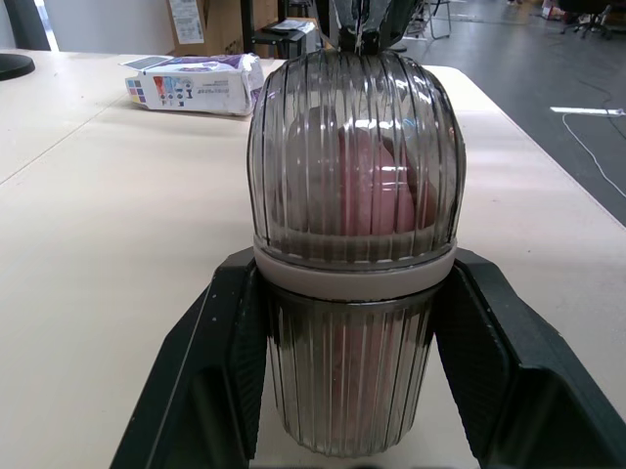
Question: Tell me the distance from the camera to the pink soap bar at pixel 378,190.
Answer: 6.7 cm

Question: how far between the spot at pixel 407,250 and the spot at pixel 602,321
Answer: 14.5 cm

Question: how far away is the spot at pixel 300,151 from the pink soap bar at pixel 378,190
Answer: 1.5 cm

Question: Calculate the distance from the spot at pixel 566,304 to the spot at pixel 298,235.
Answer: 15.6 cm

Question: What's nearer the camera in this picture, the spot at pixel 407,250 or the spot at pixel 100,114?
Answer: The spot at pixel 407,250

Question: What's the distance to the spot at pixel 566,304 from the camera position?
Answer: 17.0 cm

